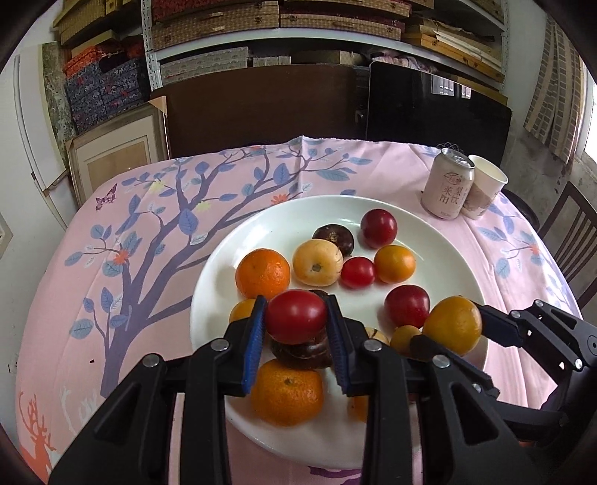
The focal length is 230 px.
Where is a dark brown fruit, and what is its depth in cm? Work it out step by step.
Position in the image: (338, 234)
Edges: (320, 227), (353, 247)
Span in the image = √((353 - 320)² + (247 - 227)²) = 39 px
True span ≈ 3.8 cm
Depth = focal length × true span / span in the image = 230 × 3.8 / 39 = 22.4 cm
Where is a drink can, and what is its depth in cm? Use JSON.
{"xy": [448, 184], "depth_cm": 24.2}
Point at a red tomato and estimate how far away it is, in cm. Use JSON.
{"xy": [295, 313], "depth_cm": 10.3}
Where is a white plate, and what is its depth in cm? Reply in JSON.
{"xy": [332, 440], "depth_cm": 11.0}
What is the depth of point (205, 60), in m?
0.672
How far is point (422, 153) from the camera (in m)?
0.419
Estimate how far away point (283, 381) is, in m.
0.113
